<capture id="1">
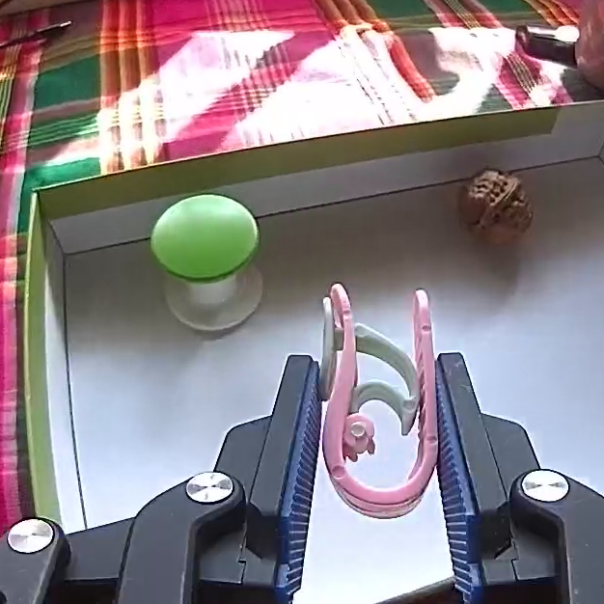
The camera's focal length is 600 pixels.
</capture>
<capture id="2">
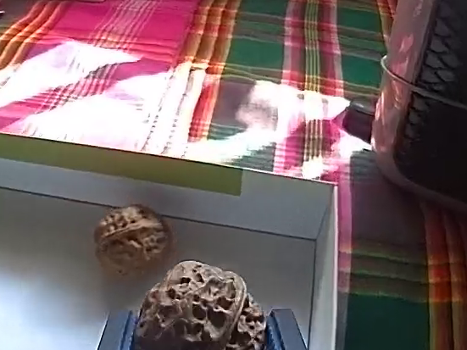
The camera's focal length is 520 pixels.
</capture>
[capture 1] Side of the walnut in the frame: right.
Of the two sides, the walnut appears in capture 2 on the left.
